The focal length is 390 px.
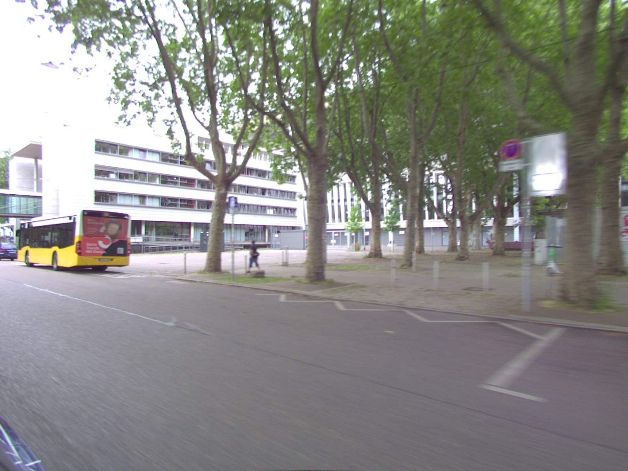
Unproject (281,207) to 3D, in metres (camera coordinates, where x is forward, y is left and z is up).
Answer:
(68.68, 5.70, 4.88)

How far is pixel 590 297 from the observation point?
26.2 ft

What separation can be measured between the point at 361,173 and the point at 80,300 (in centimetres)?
2487

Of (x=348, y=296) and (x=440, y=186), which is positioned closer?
(x=348, y=296)

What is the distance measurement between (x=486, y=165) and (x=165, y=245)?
138 feet

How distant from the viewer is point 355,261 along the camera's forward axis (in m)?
29.9

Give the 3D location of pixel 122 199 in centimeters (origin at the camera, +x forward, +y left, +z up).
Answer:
(4842, 2374, 428)

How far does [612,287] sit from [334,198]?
69.0 meters

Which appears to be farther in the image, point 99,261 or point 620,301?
point 99,261

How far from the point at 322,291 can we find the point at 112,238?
1267cm

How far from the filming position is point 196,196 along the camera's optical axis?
184ft

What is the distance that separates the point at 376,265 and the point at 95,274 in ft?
51.3

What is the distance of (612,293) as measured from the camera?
28.1 ft

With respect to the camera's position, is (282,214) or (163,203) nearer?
(163,203)

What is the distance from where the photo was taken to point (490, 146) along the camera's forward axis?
3006 centimetres

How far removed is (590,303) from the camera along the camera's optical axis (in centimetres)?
802

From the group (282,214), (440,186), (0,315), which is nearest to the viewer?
(0,315)

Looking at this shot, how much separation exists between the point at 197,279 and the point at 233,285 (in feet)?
9.05

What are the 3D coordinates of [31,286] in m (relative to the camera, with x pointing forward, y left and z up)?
(13.52, 9.77, -1.73)

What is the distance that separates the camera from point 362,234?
51.1 meters

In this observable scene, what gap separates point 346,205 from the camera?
2977 inches

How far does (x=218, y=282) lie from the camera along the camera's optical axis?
15.5 metres

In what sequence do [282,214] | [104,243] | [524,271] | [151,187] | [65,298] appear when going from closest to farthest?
[65,298] < [524,271] < [104,243] < [151,187] < [282,214]
